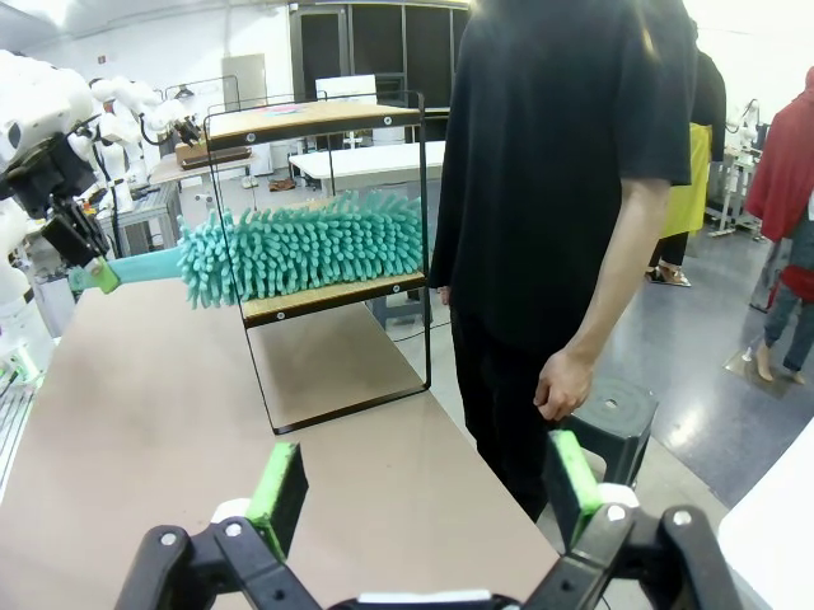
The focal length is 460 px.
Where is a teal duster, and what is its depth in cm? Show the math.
Position in the image: (307, 247)
Endpoints: (262, 212), (273, 297)
Apparent size = √((273 - 262)² + (297 - 212)²) = 86 px
True size ≈ 9.4 cm
Distance = focal length · true size / apparent size = 460 · 9.4 / 86 = 50.3 cm
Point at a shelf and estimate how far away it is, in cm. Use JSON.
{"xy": [335, 295], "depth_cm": 47.8}
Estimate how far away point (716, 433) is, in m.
1.496
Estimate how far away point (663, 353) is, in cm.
200.4
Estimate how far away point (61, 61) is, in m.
4.250
